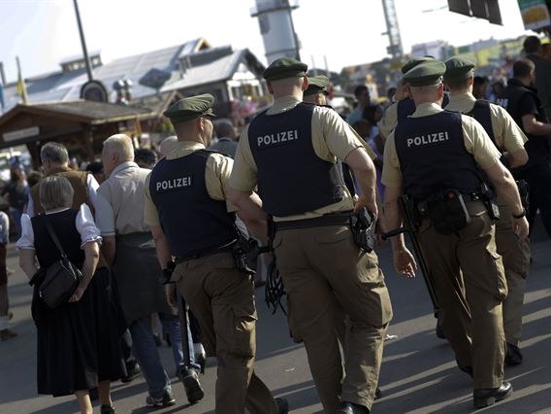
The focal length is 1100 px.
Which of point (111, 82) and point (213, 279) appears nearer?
point (213, 279)

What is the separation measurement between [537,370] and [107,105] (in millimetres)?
25751

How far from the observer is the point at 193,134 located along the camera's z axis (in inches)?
256

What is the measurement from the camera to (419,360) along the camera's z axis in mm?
7673

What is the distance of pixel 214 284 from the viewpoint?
6262 millimetres

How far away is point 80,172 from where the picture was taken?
8.13 m

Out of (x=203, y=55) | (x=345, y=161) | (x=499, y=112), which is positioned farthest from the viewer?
(x=203, y=55)

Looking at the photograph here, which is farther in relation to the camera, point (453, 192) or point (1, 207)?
point (1, 207)

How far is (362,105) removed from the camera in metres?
15.4

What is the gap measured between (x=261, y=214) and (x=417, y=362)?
6.77 ft

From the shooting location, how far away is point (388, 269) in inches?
499

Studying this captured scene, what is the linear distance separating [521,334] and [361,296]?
2254 millimetres

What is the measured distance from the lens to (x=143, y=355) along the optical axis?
7.82 m

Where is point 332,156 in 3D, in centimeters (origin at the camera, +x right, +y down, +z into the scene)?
(30, -27, 586)

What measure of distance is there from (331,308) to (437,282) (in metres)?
0.74

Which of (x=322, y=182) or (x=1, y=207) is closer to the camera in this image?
(x=322, y=182)

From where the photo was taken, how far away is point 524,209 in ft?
21.0

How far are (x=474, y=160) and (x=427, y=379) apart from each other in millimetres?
1660

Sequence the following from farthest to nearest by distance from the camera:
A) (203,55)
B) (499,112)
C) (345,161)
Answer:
(203,55) → (499,112) → (345,161)

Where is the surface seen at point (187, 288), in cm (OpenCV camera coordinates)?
(-51, 47, 638)

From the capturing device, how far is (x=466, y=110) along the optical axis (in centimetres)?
725

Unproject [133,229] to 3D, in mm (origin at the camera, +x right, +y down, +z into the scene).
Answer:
(-1036, 166, 8036)

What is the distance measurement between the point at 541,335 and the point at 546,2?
13248 millimetres
